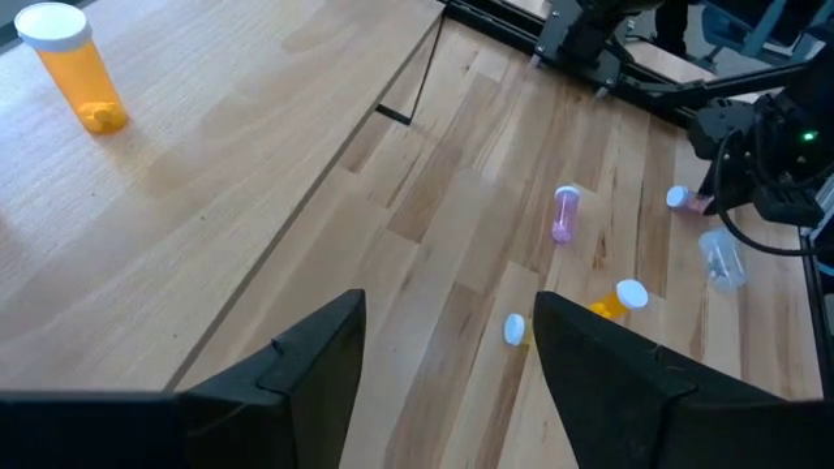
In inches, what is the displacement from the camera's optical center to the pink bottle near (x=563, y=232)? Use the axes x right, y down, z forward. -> (6.1, -0.2, 17.9)
